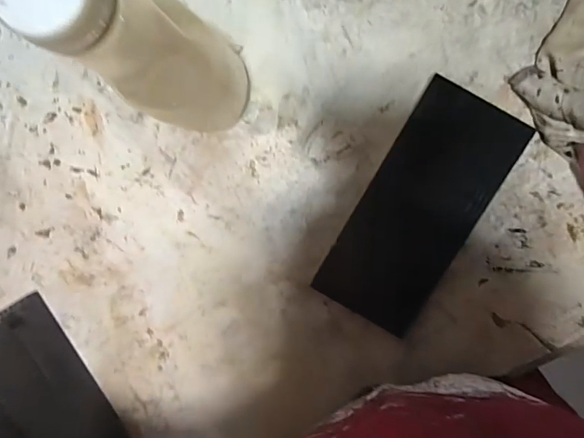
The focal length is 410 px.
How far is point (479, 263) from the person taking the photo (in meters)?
0.363

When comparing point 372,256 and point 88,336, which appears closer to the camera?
point 372,256

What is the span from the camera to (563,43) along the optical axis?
0.321m

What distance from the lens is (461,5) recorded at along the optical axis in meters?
0.339

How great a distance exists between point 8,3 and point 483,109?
1.044 ft

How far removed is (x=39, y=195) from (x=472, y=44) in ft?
1.346

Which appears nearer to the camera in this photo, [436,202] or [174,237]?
[436,202]

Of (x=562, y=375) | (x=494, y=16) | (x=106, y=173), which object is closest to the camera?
(x=494, y=16)

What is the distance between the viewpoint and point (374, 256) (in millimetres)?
353

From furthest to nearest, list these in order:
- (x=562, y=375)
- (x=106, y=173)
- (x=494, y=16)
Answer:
(x=562, y=375) → (x=106, y=173) → (x=494, y=16)

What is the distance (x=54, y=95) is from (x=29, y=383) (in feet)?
0.835

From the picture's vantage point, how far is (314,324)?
1.254ft

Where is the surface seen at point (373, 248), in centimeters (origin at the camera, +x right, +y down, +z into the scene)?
(6.9, 2.6, 35.2)

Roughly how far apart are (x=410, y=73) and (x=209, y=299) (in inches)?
10.64

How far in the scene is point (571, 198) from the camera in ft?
1.153

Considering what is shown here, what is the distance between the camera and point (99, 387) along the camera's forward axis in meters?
0.411

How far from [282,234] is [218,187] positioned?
0.072 meters

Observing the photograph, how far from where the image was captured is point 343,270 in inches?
14.11

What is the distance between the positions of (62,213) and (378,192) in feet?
0.967

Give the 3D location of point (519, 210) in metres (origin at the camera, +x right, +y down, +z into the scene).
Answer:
(0.197, -0.008, 0.357)

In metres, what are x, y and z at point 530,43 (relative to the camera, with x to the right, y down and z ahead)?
(0.196, -0.144, 0.339)

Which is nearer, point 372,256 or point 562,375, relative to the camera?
point 372,256

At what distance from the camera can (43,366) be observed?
1.216ft
